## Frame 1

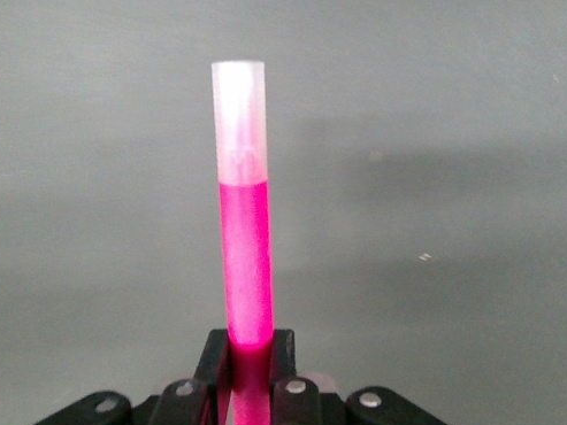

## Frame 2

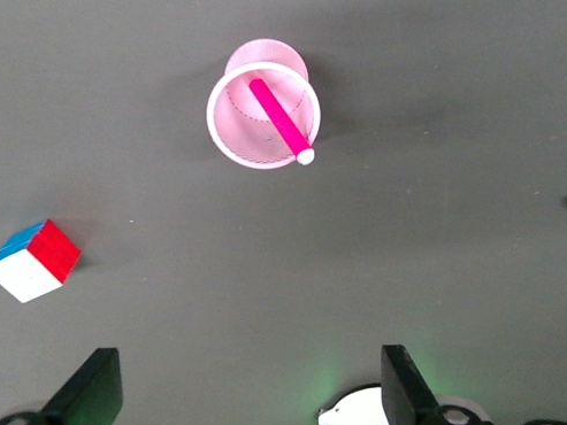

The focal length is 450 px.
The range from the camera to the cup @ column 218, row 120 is 14.6 inches.
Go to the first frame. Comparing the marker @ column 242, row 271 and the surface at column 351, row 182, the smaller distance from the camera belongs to the marker @ column 242, row 271.
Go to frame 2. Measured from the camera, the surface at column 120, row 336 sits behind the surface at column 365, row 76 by 7.7 inches.
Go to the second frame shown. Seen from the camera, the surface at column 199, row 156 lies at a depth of 18.7 inches.
